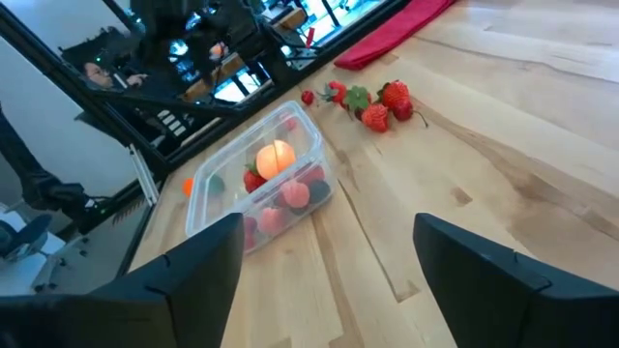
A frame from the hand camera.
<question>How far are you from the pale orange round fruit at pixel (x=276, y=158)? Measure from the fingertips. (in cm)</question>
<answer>27.8</answer>
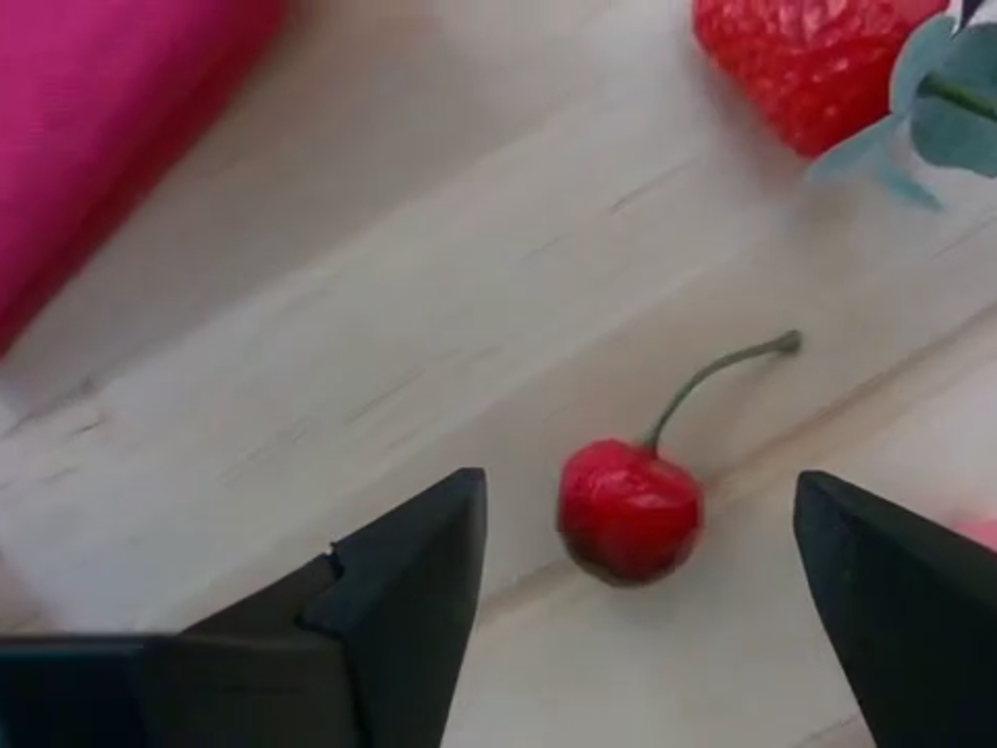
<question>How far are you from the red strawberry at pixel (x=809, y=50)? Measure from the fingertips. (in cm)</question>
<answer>7.0</answer>
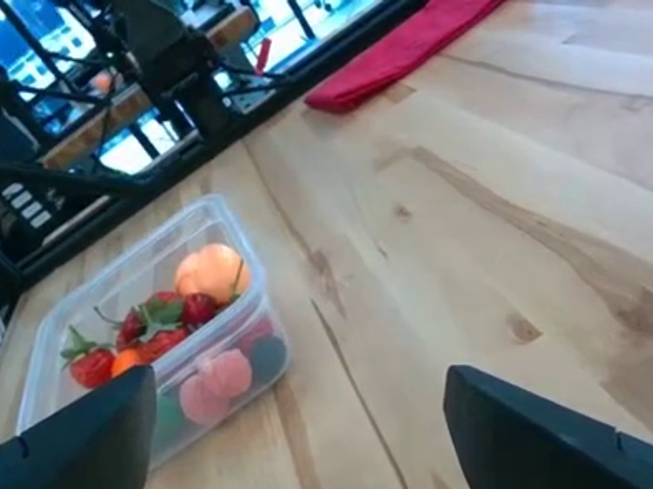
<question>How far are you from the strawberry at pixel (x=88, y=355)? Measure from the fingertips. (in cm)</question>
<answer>29.1</answer>
